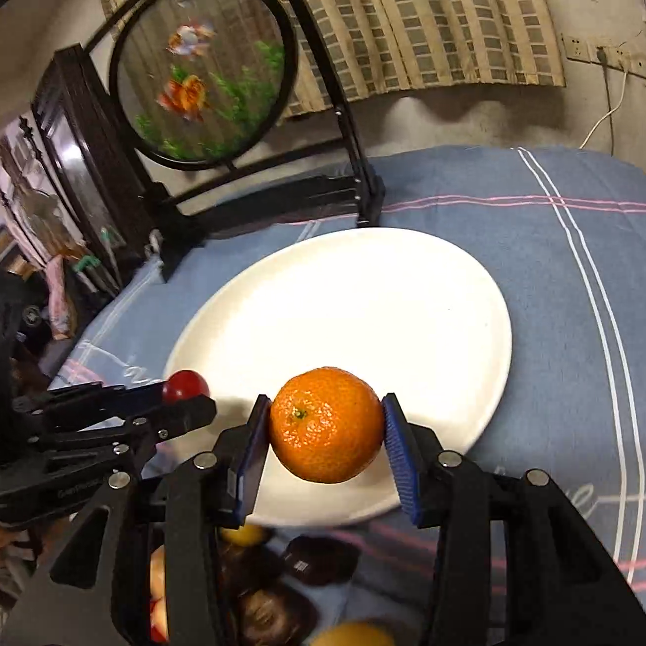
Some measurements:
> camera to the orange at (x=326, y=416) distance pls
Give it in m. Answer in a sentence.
It's 0.100 m away.
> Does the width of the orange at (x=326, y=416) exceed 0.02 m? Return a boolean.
true
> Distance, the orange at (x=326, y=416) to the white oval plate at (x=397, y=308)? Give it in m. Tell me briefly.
About 0.148 m apart.
